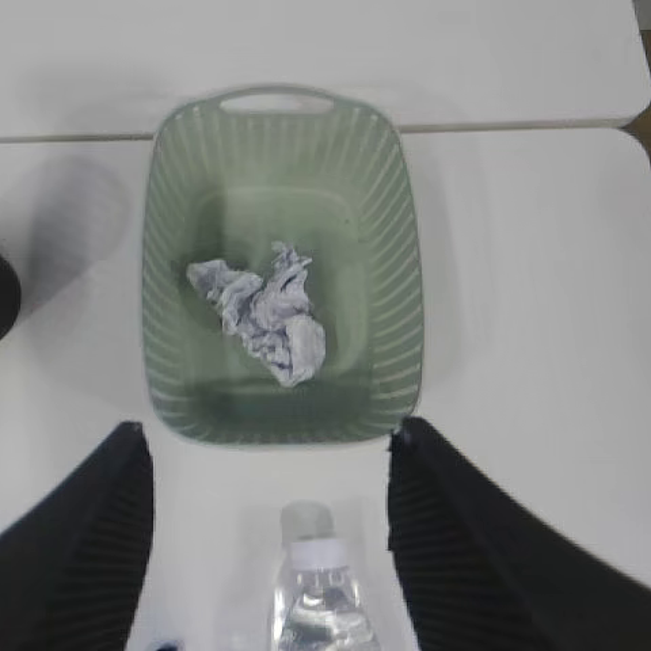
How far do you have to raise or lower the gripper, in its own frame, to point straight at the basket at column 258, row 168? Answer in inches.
down by 1.5 in
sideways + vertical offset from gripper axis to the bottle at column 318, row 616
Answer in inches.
right by 1.2 in / down by 9.4 in
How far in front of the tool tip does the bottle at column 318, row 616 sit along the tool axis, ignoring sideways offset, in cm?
16.4 cm
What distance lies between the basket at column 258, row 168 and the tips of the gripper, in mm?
372 mm
